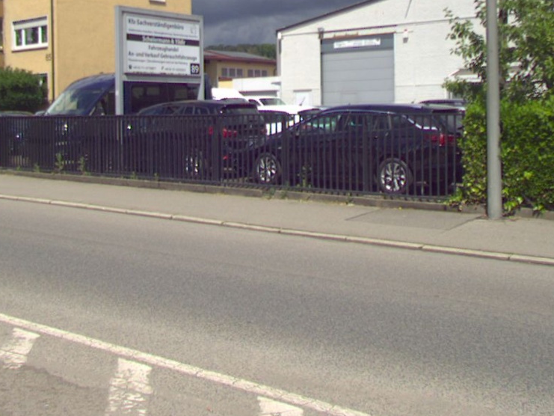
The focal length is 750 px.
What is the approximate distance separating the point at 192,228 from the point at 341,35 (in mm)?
26800

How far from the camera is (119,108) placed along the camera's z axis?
15.7 m

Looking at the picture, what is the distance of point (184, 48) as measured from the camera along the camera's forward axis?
56.5ft

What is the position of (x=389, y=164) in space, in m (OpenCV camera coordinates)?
(1.83, -0.70, 12.42)

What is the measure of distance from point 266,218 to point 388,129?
102 inches

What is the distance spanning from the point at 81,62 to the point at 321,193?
2643 centimetres

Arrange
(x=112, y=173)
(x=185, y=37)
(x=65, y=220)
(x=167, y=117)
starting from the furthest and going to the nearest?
(x=185, y=37) > (x=112, y=173) > (x=167, y=117) > (x=65, y=220)

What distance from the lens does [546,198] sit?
1018 cm

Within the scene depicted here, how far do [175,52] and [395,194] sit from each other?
7381mm

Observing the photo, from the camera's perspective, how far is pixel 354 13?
34.9m

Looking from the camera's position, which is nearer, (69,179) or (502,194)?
(502,194)

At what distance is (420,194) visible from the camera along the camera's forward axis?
11.8 meters

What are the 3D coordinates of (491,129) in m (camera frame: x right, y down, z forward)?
(2.85, -1.03, 10.17)

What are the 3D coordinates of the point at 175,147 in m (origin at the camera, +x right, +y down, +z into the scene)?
(-1.95, -1.13, 14.09)

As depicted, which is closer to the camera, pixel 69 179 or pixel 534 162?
pixel 534 162

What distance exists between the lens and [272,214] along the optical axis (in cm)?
1123

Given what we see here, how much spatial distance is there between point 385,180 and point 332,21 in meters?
24.6

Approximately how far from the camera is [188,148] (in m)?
13.8

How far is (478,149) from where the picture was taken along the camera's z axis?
1056 centimetres

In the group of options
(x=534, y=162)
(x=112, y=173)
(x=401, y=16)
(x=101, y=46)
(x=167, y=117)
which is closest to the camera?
(x=534, y=162)

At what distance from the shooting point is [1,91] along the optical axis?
32.9 metres

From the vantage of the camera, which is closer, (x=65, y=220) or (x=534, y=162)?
(x=534, y=162)

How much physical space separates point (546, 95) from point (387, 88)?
76.2ft
